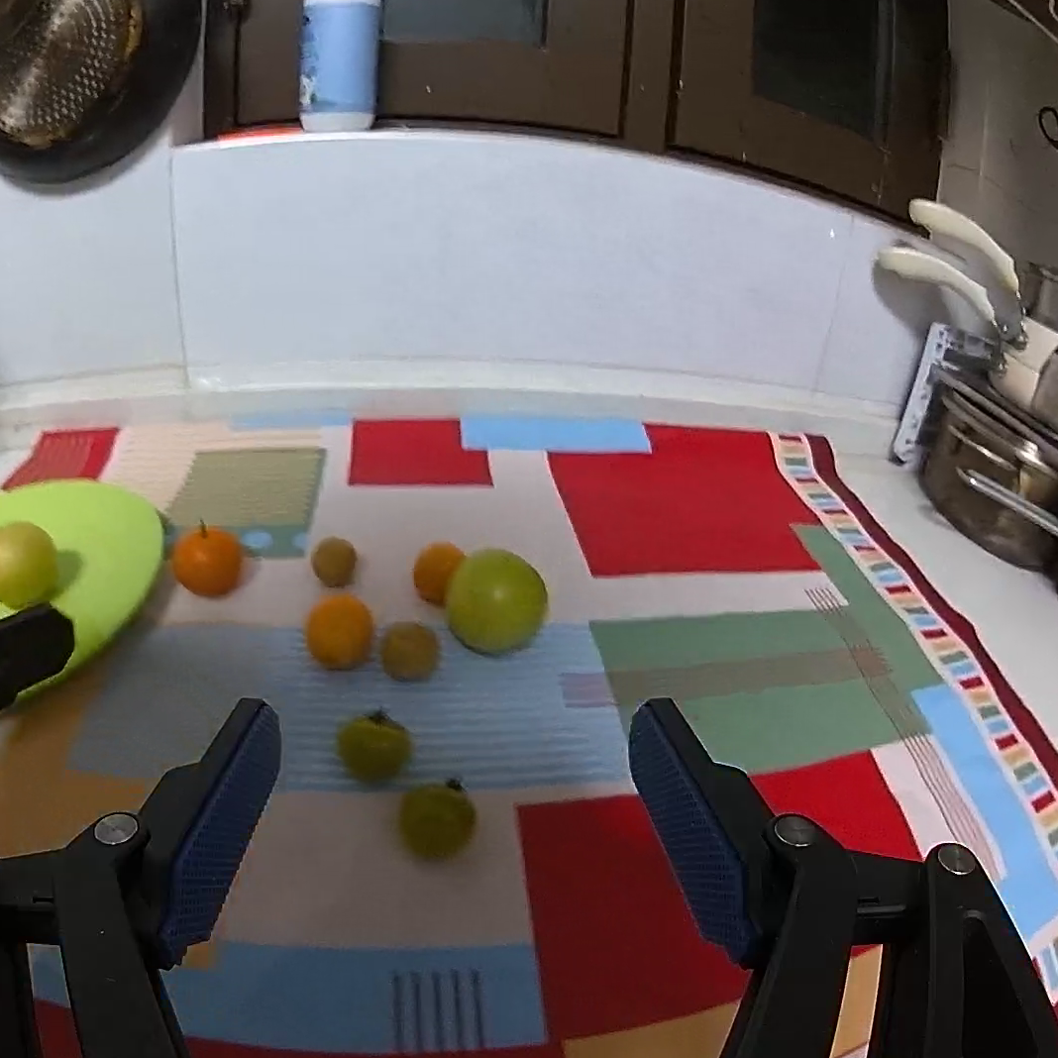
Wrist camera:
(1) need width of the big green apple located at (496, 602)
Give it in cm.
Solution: about 4.9 cm
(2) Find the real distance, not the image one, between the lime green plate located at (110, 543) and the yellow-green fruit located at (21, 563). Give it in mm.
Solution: about 71 mm
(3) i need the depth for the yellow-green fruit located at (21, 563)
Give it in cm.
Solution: about 27.7 cm
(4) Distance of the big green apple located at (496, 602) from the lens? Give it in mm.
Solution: about 282 mm
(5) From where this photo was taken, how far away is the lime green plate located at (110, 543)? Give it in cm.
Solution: about 34.3 cm
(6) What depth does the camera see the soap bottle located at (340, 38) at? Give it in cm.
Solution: about 33.2 cm
